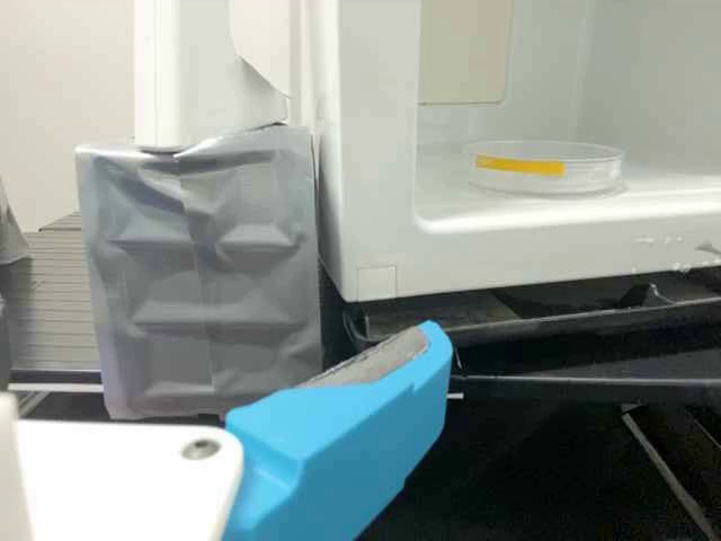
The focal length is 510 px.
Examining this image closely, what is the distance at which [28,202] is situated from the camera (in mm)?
885

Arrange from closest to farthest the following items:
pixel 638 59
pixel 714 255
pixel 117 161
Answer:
pixel 117 161 → pixel 714 255 → pixel 638 59

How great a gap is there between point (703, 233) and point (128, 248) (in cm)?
27.1

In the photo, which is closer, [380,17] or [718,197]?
[380,17]

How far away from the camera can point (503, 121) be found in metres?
0.50

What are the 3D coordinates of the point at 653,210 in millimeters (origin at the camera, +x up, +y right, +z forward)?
(29, 143, 249)

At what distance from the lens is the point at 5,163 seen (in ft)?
2.84

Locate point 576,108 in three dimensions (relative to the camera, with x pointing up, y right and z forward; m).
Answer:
(0.158, 0.211, 0.500)

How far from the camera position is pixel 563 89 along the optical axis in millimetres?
492

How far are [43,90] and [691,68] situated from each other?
0.89m

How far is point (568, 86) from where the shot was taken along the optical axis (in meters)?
0.49

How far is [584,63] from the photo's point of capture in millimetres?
488

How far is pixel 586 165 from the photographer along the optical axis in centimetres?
26.9

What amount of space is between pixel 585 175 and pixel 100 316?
24.3cm

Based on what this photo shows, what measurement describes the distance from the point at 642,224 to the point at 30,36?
0.91 m

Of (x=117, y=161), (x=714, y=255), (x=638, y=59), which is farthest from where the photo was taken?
(x=638, y=59)

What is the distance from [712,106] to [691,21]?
0.224 feet

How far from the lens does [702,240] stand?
260mm

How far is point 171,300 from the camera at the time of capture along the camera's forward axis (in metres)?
0.21

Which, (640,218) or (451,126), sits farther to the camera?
(451,126)

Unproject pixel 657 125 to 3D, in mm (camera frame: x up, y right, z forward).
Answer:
(120, 247, 424)

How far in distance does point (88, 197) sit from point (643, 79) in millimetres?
439

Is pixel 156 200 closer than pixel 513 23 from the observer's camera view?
Yes
